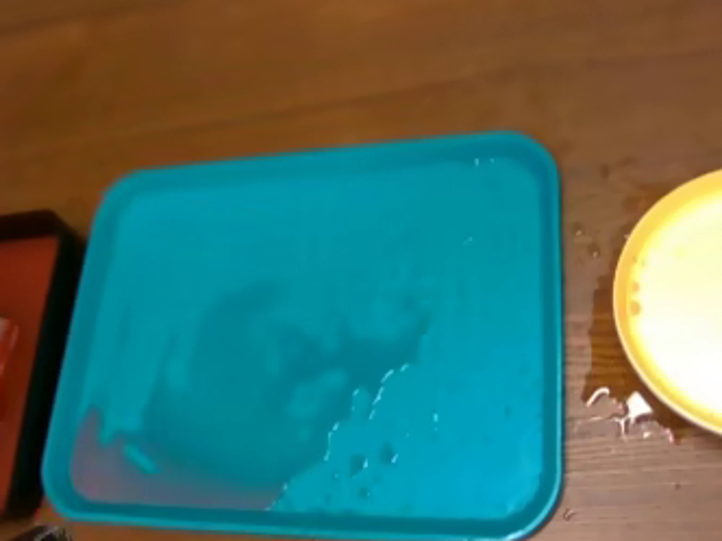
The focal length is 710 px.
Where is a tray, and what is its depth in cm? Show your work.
Pixel: (292, 244)
Edges: (302, 153), (302, 535)
Span in the image = 535 - 153 = 382 px
Physical span ≈ 30.7 cm
Distance = focal length · physical span / span in the image = 710 · 30.7 / 382 = 57.1 cm
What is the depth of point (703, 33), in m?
0.537
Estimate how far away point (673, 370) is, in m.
0.461
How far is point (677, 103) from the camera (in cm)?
52.5
